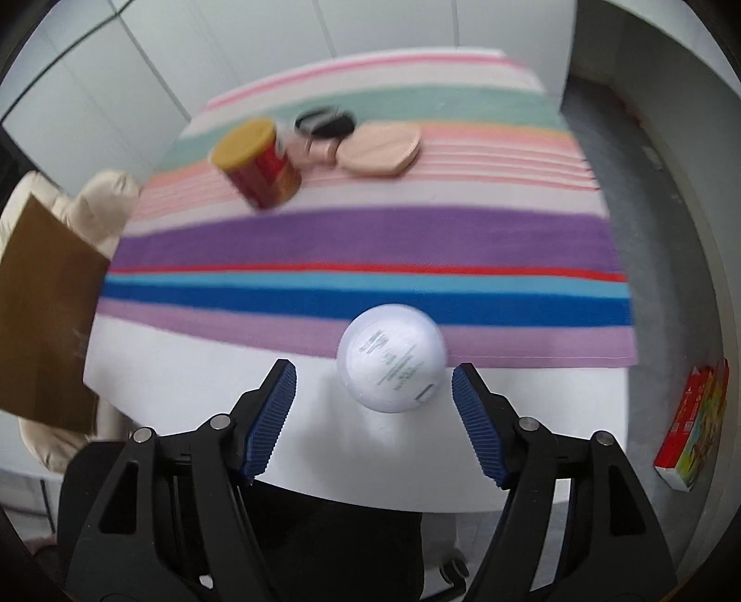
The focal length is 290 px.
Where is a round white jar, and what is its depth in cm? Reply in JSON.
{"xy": [392, 357], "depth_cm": 13.3}
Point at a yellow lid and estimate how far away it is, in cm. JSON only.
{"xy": [245, 143], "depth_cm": 17.8}
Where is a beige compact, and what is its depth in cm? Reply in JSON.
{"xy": [380, 148], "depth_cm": 20.6}
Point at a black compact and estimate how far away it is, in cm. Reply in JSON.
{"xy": [324, 123], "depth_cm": 20.8}
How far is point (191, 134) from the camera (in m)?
0.35
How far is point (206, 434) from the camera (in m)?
0.06
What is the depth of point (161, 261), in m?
0.24
